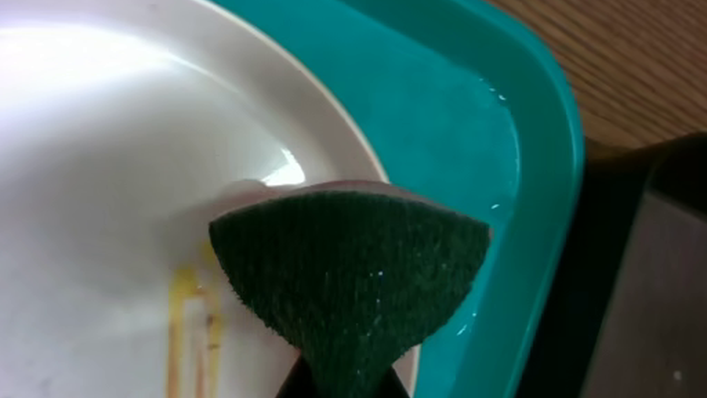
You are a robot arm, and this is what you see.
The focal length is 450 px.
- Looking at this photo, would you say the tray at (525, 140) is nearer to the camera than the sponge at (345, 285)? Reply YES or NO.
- NO
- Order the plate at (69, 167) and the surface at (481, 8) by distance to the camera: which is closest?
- The plate at (69, 167) is the nearer one.
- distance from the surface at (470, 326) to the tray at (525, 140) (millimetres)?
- Close to 69 mm.
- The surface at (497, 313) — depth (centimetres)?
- I'd say 15.4 cm.
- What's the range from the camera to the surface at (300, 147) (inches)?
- Its depth is about 4.9 in.
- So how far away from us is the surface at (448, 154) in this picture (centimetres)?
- The surface at (448, 154) sits about 15.4 cm away.
